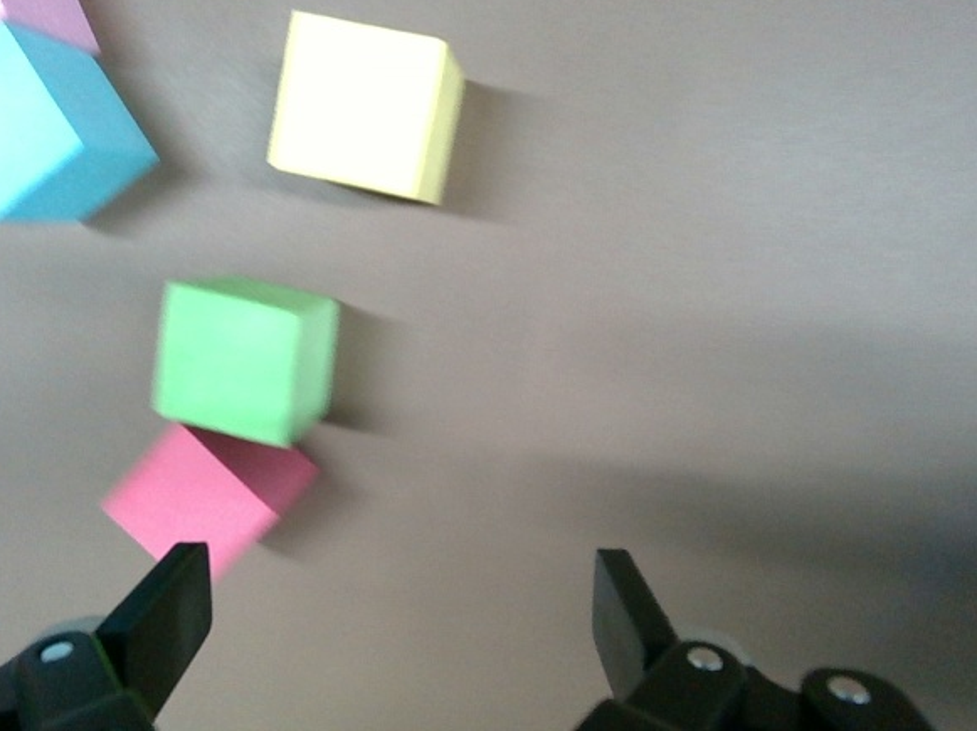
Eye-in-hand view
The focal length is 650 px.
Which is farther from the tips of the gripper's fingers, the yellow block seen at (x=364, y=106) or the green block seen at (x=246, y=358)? yellow block
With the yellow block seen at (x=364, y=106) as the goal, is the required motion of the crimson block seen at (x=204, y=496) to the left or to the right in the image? right
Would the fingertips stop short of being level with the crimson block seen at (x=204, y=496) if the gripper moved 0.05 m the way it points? yes
